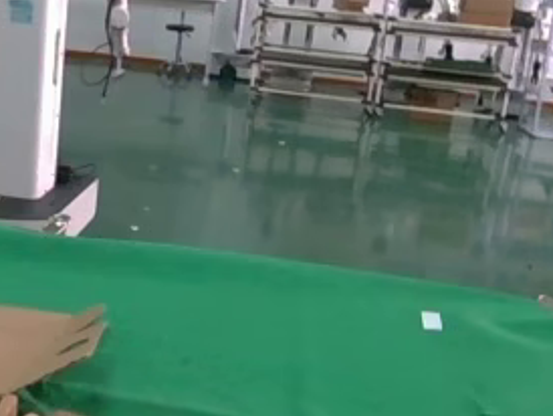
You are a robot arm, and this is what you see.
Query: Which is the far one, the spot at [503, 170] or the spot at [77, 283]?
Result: spot at [503, 170]
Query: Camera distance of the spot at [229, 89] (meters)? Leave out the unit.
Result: 6.33
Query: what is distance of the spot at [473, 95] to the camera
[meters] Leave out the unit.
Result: 6.27
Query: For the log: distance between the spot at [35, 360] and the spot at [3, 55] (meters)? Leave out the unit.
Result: 2.09
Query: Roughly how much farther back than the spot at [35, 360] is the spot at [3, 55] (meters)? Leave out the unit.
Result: 1.89
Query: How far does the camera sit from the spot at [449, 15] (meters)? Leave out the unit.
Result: 6.16
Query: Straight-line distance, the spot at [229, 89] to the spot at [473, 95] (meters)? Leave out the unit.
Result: 1.84
